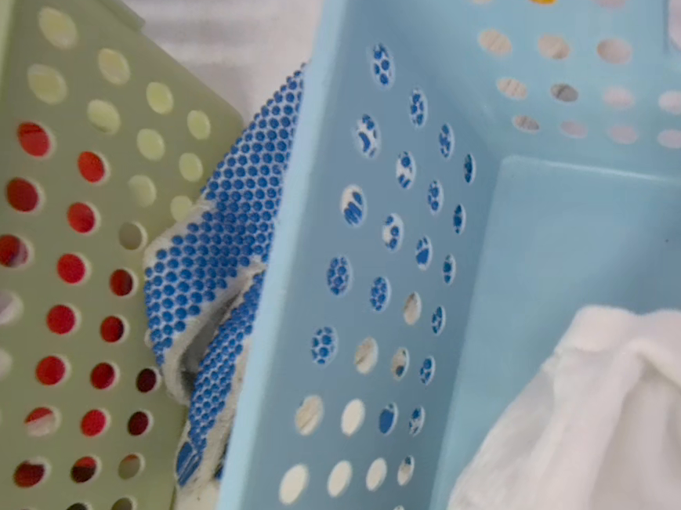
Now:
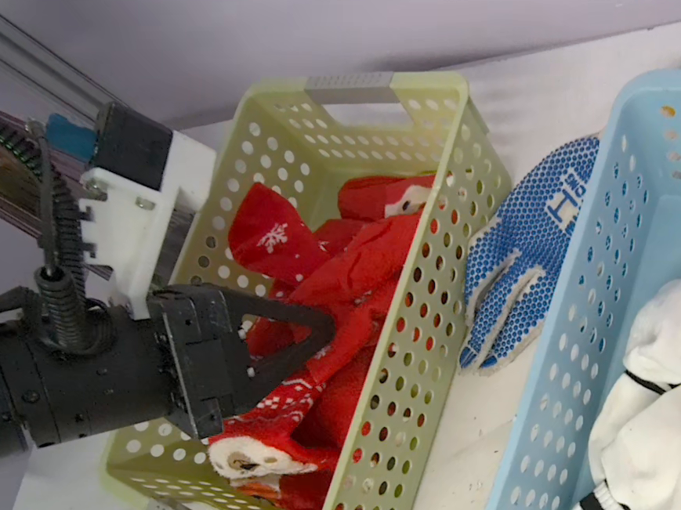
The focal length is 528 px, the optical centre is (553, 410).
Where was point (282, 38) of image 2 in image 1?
out of view
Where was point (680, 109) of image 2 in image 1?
out of view
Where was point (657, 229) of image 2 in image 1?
[500, 222]
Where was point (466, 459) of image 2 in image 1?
out of view
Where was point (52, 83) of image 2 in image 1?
out of view
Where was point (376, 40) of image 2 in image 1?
out of view
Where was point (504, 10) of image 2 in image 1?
out of view
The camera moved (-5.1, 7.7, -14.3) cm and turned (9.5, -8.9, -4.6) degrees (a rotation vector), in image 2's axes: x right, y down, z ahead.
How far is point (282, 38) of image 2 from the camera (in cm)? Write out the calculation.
Match in image 1: out of view, so can't triangulate
Depth ≈ 48.0 cm
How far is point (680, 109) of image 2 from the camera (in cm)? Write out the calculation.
Match in image 1: out of view, so can't triangulate
Depth ≈ 26.7 cm
